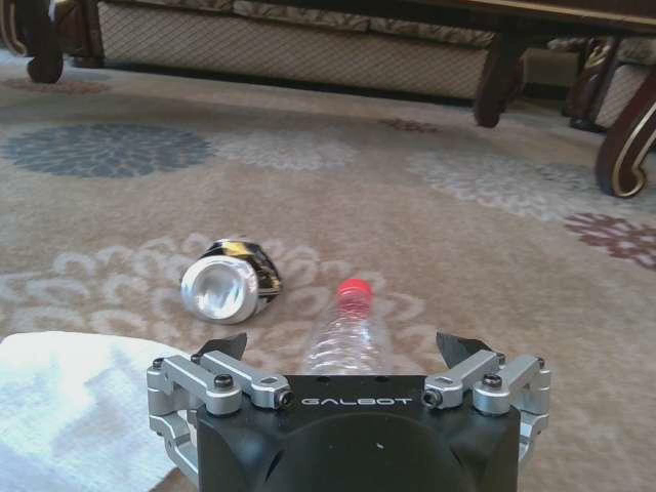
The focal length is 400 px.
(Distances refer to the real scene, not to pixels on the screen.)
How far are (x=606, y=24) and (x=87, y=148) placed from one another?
0.96 m

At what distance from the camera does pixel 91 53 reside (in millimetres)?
1663

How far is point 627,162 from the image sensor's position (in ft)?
2.63

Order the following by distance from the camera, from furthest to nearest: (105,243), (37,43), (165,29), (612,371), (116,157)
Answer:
(165,29), (37,43), (116,157), (105,243), (612,371)

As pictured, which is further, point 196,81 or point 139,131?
point 196,81

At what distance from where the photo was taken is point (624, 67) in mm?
1455

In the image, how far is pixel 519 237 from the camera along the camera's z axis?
595 mm

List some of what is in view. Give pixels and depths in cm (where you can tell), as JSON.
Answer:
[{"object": "can", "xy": [227, 287], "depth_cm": 34.7}, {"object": "bottle", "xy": [349, 328]}, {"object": "napkin", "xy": [73, 400], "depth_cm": 24.1}]

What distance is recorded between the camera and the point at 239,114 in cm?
117.7

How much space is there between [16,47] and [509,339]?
2.27 m

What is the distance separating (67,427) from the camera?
225mm

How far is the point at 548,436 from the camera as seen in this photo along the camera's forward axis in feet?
0.94

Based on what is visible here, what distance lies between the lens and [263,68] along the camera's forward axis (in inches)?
67.25

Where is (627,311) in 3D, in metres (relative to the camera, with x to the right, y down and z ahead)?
(0.343, 0.070, 0.446)

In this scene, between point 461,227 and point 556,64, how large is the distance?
89.11 inches

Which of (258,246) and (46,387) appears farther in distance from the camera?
(258,246)

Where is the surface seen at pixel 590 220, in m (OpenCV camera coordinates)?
(0.465, -0.048, 0.689)

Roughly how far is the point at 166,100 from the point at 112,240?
3.024 ft
